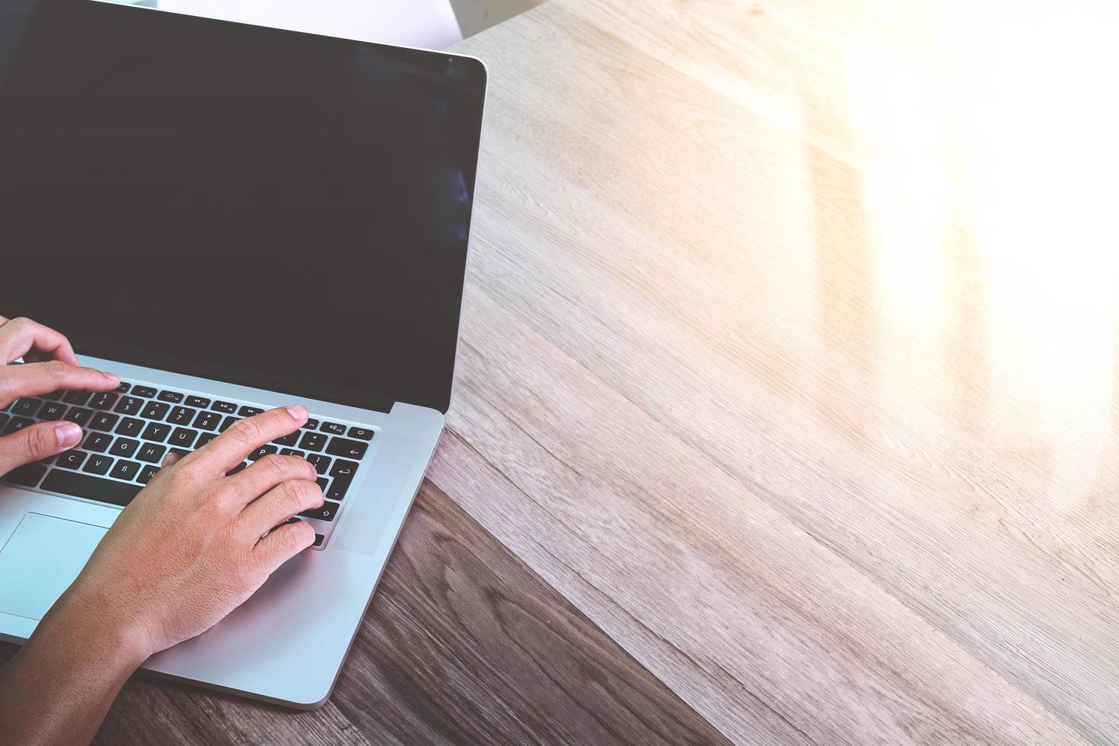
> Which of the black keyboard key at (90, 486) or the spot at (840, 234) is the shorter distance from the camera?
Looks like the black keyboard key at (90, 486).
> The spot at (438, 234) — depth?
74.7 cm or so.
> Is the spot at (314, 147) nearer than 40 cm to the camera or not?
No.
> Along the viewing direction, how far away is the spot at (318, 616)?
The camera is 67.8 cm from the spot at (318, 616).
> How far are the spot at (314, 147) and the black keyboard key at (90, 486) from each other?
Roughly 28.8 cm in a straight line.
